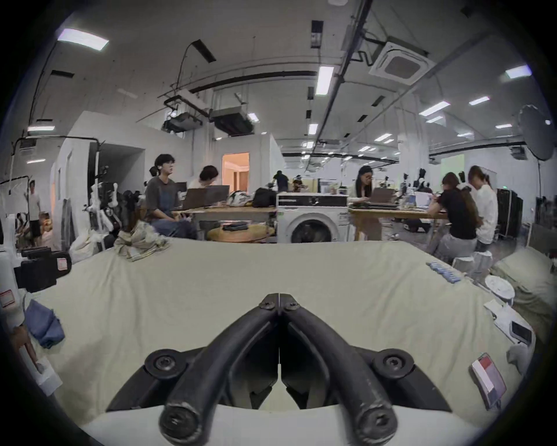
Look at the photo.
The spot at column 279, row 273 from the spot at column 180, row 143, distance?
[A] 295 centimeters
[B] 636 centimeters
[B]
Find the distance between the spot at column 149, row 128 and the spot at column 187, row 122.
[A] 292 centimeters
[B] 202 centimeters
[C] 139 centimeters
[C]
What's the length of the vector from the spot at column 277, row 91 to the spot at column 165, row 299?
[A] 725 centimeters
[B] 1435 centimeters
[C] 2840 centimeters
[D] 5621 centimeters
[A]
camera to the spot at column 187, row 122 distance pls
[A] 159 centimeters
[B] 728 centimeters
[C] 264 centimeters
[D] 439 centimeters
[D]
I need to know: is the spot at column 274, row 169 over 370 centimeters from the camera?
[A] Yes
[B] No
[A]
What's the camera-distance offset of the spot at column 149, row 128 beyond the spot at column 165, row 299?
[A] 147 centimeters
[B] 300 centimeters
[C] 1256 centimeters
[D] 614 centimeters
[B]
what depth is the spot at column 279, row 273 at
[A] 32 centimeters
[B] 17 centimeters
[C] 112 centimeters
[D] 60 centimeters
[D]
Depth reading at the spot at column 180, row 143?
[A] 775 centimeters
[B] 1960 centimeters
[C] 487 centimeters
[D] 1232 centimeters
[C]
